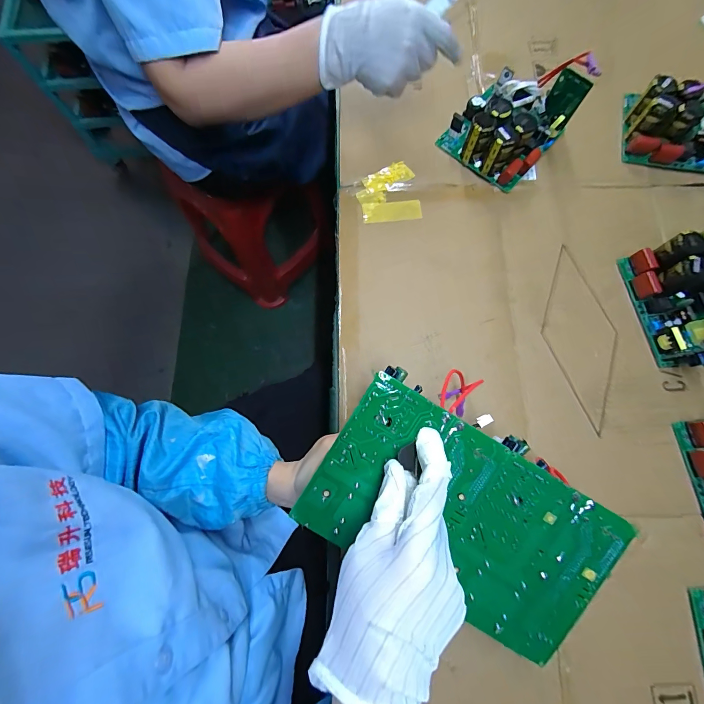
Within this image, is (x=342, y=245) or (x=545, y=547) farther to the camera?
(x=342, y=245)

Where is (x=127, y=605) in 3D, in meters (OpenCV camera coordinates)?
(-0.139, 0.157, 0.215)

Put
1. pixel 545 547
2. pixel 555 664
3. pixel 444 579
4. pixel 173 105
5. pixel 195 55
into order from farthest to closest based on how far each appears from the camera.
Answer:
pixel 173 105, pixel 195 55, pixel 555 664, pixel 545 547, pixel 444 579

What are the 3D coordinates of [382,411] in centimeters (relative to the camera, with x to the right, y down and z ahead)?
(2.3, 4.6, 26.6)

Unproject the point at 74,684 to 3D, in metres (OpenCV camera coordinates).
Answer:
(-0.137, 0.165, 0.171)

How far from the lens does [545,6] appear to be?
1.831ft

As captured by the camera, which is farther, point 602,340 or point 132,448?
point 602,340

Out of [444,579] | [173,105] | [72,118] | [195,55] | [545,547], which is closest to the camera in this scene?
[444,579]

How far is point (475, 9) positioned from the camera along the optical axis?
55.4 cm

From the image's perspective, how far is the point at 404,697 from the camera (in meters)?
0.187

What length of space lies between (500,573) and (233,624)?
0.222 metres

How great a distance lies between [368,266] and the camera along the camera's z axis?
16.80 inches

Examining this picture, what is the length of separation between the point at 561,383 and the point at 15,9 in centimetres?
157.5

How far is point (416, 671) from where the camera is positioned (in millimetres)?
193

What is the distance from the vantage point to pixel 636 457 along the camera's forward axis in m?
0.367

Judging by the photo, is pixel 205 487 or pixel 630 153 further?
pixel 630 153

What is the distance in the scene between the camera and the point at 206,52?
0.382 m

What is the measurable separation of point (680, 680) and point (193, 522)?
47.6cm

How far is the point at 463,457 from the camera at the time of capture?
271 mm

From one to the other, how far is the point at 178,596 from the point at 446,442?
21.7cm

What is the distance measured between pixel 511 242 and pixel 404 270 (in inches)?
5.38

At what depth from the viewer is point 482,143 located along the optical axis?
43.3 cm

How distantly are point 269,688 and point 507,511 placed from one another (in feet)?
1.124
